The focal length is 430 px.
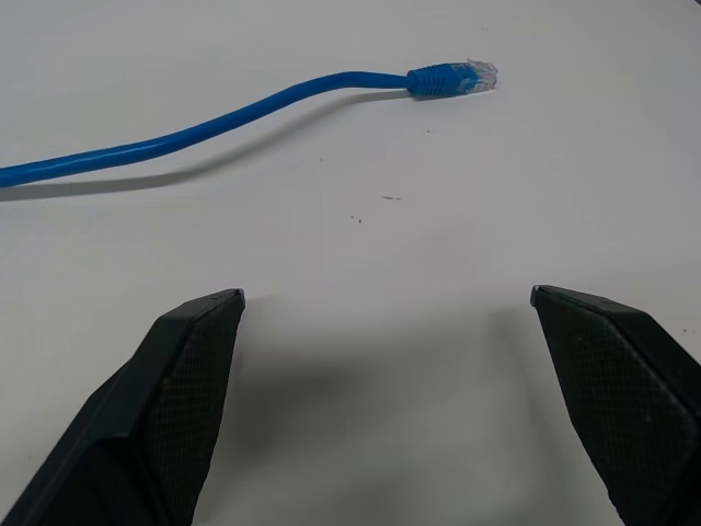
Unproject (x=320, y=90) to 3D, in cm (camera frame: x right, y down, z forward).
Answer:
(-0.7, -5.1, 12.8)

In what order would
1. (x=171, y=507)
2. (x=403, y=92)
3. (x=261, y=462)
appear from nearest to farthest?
(x=171, y=507) → (x=261, y=462) → (x=403, y=92)

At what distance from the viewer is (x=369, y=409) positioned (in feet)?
0.323

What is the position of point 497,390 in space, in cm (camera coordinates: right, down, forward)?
(3.7, 3.0, 10.3)

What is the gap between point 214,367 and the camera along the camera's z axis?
3.22 inches

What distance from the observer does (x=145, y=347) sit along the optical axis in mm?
69

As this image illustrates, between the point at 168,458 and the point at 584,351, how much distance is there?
0.242 feet

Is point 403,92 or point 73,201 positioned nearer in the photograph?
point 73,201

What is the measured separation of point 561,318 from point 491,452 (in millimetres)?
34

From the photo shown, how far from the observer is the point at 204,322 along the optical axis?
0.078 meters

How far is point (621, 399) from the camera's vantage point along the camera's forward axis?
6.9 cm

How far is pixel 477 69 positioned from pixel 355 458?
145mm

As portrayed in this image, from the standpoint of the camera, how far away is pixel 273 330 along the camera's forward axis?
0.341ft

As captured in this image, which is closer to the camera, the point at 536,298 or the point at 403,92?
the point at 536,298

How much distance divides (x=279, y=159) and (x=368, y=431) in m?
0.082

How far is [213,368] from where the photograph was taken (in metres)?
0.081

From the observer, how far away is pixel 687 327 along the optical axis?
4.84 inches

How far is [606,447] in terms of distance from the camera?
7.3 cm

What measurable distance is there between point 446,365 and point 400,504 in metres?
0.033

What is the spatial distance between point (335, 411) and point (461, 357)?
0.111ft

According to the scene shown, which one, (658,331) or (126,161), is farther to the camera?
(126,161)

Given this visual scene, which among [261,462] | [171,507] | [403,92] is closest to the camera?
[171,507]

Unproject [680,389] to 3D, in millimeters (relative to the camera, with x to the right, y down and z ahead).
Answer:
(47, 18, 60)
